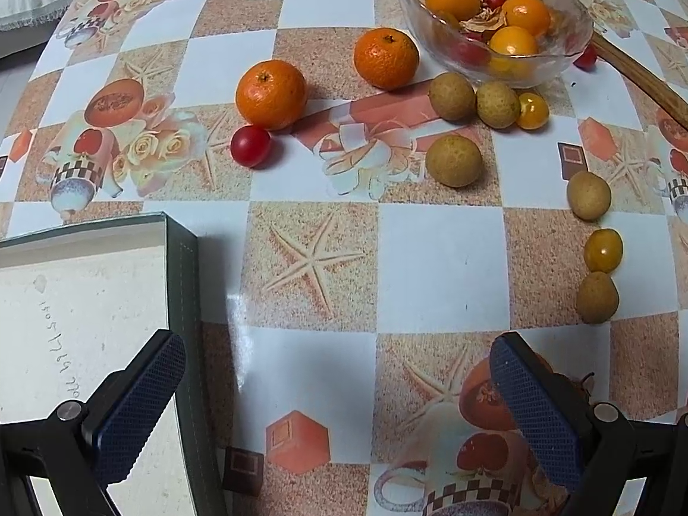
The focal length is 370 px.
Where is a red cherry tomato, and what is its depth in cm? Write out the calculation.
Pixel: (250, 144)
Opposite edges: (241, 164), (259, 127)
Size in the image = √((259 − 241)² + (164 − 127)²) = 41 px
Real size ≈ 2.1 cm
Depth = focal length × real size / size in the image = 370 × 2.1 / 41 = 19.0 cm
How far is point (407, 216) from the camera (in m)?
0.18
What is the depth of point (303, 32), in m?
0.22
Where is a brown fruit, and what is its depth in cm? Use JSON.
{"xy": [452, 96], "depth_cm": 17.6}
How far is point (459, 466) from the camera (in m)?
0.14
